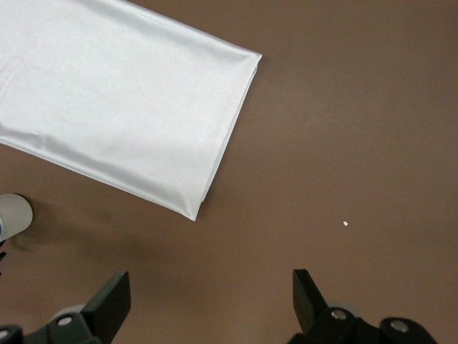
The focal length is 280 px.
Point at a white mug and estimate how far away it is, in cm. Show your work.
Position in the image: (16, 214)
Edges: (16, 195), (16, 233)
Span in pixels = 233 - 195 = 38 px
True span ≈ 8.0 cm
Distance = focal length · true span / span in pixels = 280 · 8.0 / 38 = 58.9 cm
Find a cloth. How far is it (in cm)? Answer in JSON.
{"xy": [118, 93], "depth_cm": 54.9}
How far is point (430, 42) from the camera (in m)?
0.520
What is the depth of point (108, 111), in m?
0.555
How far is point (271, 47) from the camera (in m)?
0.531
